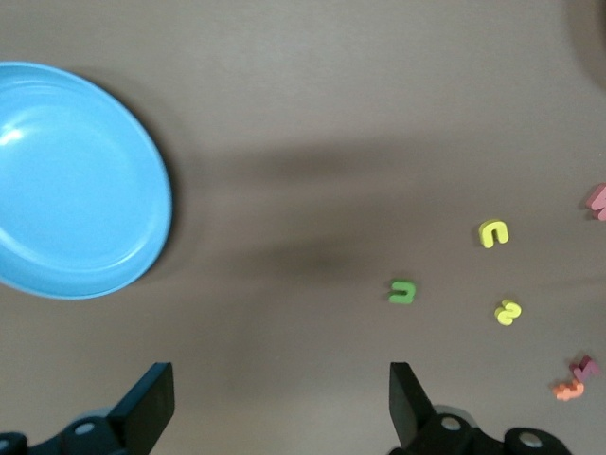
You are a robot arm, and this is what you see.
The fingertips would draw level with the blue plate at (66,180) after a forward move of 16 centimeters.
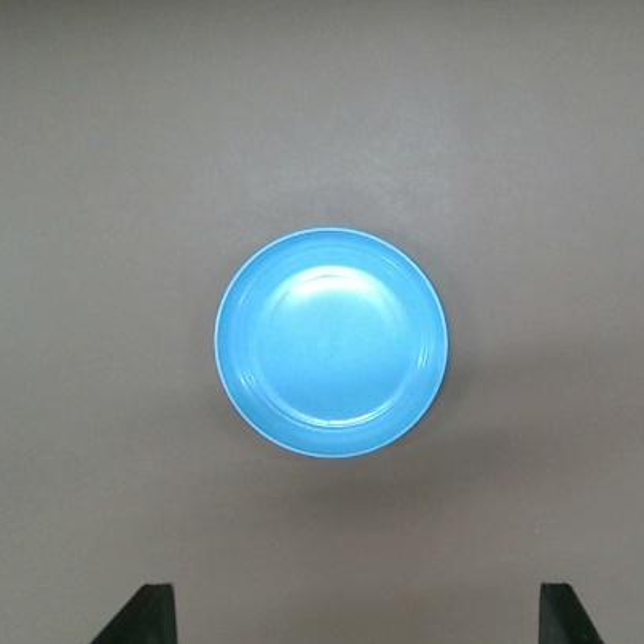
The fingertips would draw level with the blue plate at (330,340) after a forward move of 39 centimeters.
